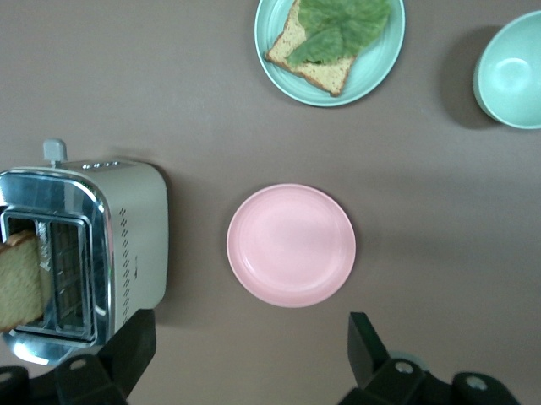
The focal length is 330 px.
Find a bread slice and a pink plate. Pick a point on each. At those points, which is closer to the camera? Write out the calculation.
Bread slice: pixel (19, 283), depth ≈ 37.4 cm
Pink plate: pixel (292, 245), depth ≈ 52.4 cm
Compare the depths: 37.4 < 52.4
Closer: bread slice
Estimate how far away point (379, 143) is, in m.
0.48
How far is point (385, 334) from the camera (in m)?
0.54
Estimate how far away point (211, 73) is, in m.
0.48
